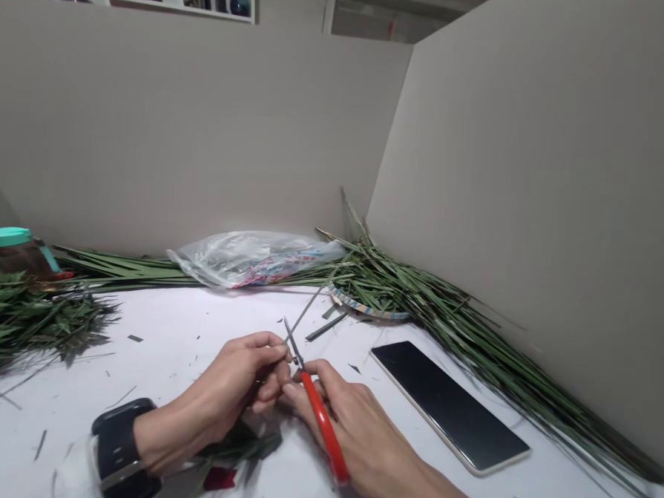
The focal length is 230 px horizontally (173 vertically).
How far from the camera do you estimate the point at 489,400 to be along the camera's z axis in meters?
0.342

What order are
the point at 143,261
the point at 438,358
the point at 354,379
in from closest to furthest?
1. the point at 354,379
2. the point at 438,358
3. the point at 143,261

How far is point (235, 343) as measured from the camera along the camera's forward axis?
222 mm

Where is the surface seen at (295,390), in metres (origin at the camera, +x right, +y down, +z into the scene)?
(-0.034, 0.170, 0.211)

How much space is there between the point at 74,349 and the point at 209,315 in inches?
7.71

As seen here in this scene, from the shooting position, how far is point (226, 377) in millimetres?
173

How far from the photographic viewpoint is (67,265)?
0.410 m

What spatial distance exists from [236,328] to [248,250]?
20.9 centimetres

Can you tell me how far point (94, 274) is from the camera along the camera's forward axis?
422 millimetres

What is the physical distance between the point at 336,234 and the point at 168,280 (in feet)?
1.459

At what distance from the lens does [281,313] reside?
43.4 cm

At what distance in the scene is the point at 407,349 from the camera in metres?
0.393

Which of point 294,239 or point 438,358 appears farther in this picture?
point 294,239

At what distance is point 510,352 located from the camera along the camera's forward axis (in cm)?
37.0

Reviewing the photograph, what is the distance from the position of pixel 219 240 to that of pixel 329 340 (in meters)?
0.311

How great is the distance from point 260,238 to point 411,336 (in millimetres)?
356

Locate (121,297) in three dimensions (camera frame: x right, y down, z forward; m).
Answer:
(-0.427, 0.133, 0.399)

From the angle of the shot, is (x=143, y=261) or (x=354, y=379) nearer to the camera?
(x=354, y=379)

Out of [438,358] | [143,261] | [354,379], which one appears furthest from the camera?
[143,261]

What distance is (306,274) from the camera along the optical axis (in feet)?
1.699

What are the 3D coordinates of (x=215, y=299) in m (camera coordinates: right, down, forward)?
(-0.240, 0.139, 0.446)

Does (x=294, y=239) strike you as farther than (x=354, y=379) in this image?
Yes

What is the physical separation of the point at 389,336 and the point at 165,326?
0.383 metres
